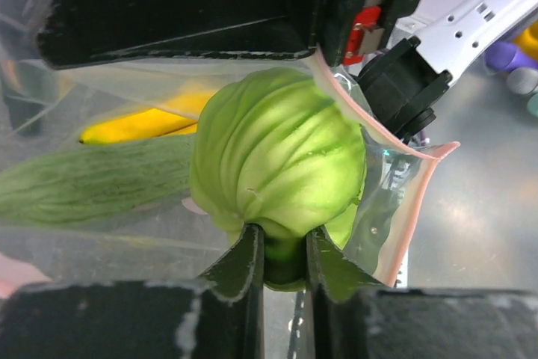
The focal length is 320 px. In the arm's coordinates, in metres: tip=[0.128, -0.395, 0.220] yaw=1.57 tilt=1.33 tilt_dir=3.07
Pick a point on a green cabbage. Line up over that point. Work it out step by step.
Green cabbage: at (280, 167)
Going straight down, the gripper lands at: (288, 220)
Gap right in the picture ≈ -0.012 m
Gap up in the picture ≈ 0.007 m
Picture right, in the arm's axes = (cos(yaw), sin(yaw)) = (cos(1.57), sin(1.57)) = (0.001, 1.000)
Picture up, in the arm's axes = (-sin(yaw), cos(yaw)) = (-1.000, 0.001)
Move = gap right · picture right + gap up · picture up = -0.012 · (0.001, 1.000) + 0.007 · (-1.000, 0.001) = (-0.007, -0.012) m
New position = tip + move = (0.128, -0.395) + (-0.007, -0.012) = (0.121, -0.407) m
Length of the move = √((-0.007)² + (-0.012)²) = 0.014 m
Lined up already (within 0.02 m)? 0.014 < 0.02, so yes
